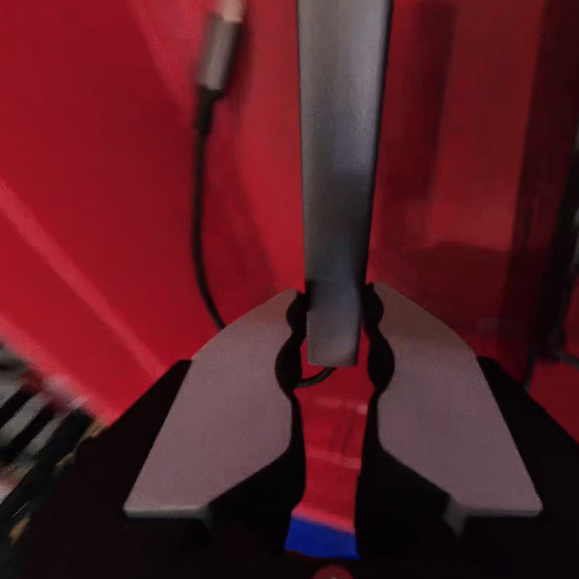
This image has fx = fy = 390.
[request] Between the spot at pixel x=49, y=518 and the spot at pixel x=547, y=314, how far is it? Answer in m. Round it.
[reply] Approx. 0.10 m.
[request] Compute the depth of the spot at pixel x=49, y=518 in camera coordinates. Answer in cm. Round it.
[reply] Approx. 6 cm.
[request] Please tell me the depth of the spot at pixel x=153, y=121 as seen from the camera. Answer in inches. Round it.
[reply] Approx. 6 in.
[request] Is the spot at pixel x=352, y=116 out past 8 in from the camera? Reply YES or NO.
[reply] NO.
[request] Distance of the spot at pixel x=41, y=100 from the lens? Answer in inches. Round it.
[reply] Approx. 5 in.
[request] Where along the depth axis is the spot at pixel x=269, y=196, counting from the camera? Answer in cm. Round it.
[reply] Approx. 18 cm.
